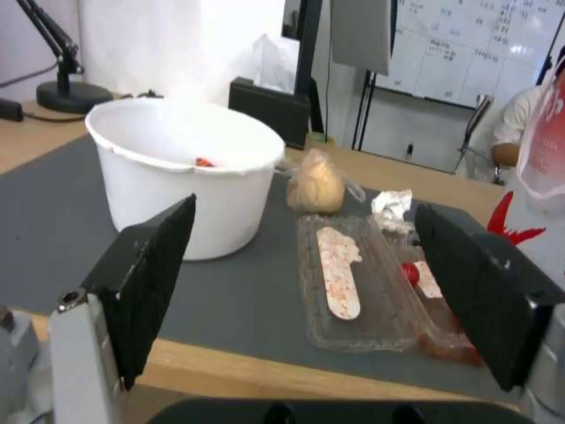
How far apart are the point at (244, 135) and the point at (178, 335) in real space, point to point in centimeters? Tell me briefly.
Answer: Just about 25.7 cm.
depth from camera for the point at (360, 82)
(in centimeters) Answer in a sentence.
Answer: The point at (360, 82) sits about 287.1 cm away.
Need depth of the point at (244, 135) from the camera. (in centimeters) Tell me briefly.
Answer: Roughly 44.0 cm from the viewpoint.
